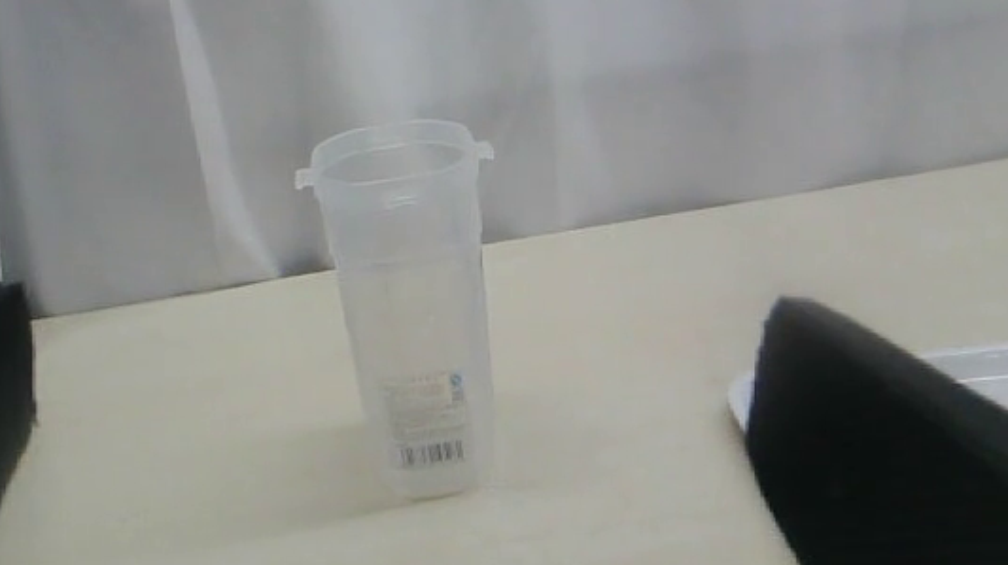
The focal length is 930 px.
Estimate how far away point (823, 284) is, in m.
0.584
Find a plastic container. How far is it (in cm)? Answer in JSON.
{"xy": [396, 188], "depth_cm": 39.2}
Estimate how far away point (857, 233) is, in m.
0.641
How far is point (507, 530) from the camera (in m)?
0.423
